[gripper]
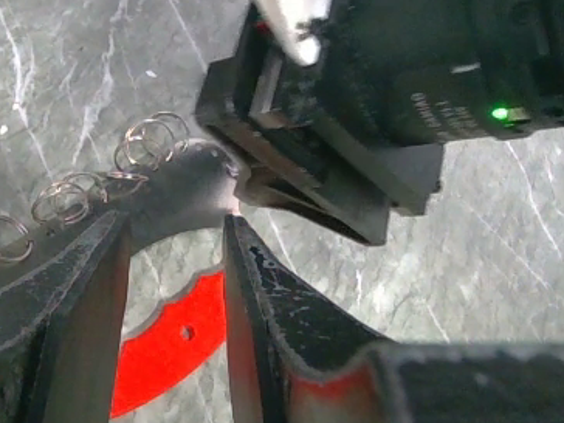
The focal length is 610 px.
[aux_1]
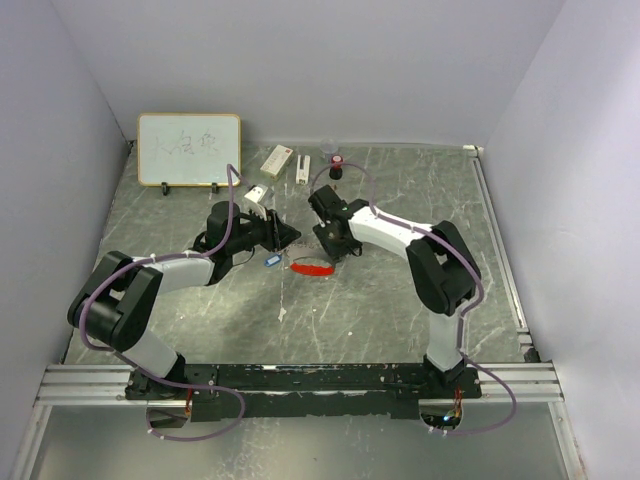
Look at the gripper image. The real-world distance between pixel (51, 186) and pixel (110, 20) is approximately 4.0 in.
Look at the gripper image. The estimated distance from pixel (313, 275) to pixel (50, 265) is 9.0 in.
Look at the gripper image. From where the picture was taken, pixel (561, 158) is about 19.5 in away.
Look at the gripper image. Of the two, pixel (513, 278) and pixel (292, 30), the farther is pixel (513, 278).
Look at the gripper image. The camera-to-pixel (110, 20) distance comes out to 11.9 in.
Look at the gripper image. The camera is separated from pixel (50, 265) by 4.0 in.
